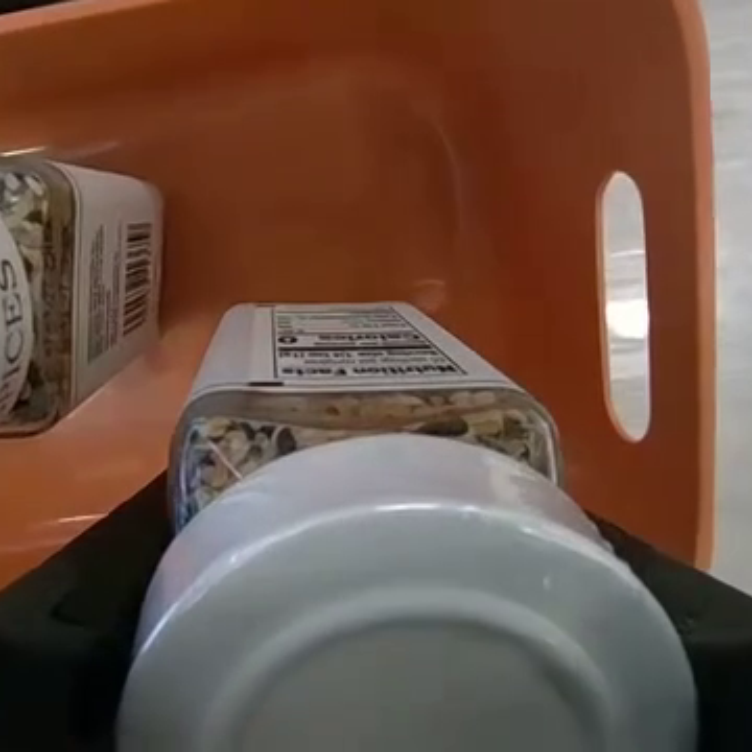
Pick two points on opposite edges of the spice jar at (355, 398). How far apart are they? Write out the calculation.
Physical size ≈ 4.3 cm
Edge pixels: (180, 420), (509, 380)
Size in pixels = √((509 - 180)² + (420 - 380)²) = 331 px
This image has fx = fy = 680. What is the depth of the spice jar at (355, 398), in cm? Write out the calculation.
Depth = focal length × physical size / size in pixels = 680 × 4.3 / 331 = 8.8 cm
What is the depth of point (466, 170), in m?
0.169
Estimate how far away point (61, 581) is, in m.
0.067
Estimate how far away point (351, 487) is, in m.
0.062
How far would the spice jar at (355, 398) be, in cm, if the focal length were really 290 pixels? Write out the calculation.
Depth = focal length × physical size / size in pixels = 290 × 4.3 / 331 = 3.8 cm
